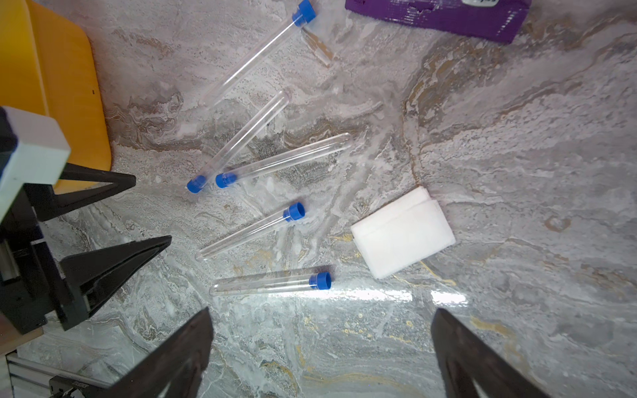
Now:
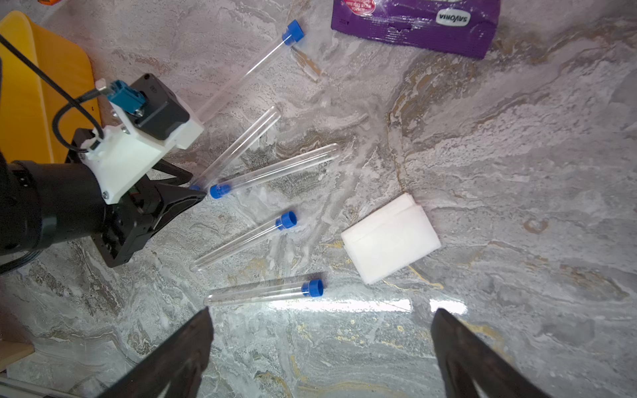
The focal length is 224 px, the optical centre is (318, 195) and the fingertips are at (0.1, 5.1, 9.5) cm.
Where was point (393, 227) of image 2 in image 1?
[406, 222]
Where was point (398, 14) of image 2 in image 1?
out of view
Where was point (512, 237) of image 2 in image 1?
[532, 235]
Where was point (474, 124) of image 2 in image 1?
[497, 115]
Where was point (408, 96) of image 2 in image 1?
[427, 83]
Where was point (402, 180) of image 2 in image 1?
[416, 173]
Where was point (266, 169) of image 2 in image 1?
[274, 159]
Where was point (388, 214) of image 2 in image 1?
[400, 208]
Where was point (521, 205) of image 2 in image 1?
[543, 201]
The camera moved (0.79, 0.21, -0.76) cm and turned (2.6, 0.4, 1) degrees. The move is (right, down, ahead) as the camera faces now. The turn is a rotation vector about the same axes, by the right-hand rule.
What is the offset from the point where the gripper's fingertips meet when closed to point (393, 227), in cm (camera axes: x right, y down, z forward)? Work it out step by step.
In image 1: (406, 222)
Lens distortion: small
Corrected for the turn = (406, 222) rotated by (-2.6, -0.4, -1) degrees = (405, 231)
Parallax in x = 405 - 393 = 12 px
Pixels from centre = 405 - 318 = 87 px
Depth = (focal length × move right - pixels from centre × move ahead) / parallax = (224 × 0.79 - 87 × (-0.76)) / 12 = (176.96 - (-66.12)) / 12 = 243.08 / 12 = 20.3 cm
Right of the camera ≈ 6.8 cm
Down from the camera ≈ 2.7 cm
Offset = (right, down, depth) - fingertips = (6.8, 2.7, 20.3) - (0.1, 5.1, 9.5) = (6.7, -2.4, 10.8) cm
Would closing now pinch that exact spot? no
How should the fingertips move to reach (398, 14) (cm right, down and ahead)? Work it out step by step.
In image 1: out of view, so can't triangulate
Depth ≈ 18.5 cm
Right of the camera ≈ 6.7 cm
Down from the camera ≈ -14.0 cm
Offset = (right, down, depth) - fingertips = (6.7, -14.0, 18.5) - (0.1, 5.1, 9.5) = (6.6, -19.1, 9.0) cm
Would closing now pinch that exact spot? no
